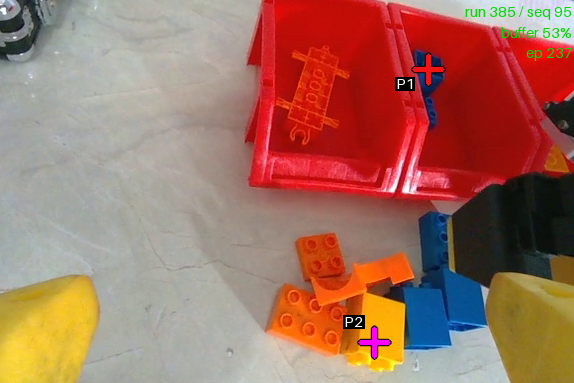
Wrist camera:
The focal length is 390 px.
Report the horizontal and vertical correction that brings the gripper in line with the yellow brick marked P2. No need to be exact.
Right 56 millimeters, then down 150 millimeters
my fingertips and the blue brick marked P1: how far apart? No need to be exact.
348 millimeters
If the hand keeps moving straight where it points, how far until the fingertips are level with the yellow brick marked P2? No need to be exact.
102 millimeters
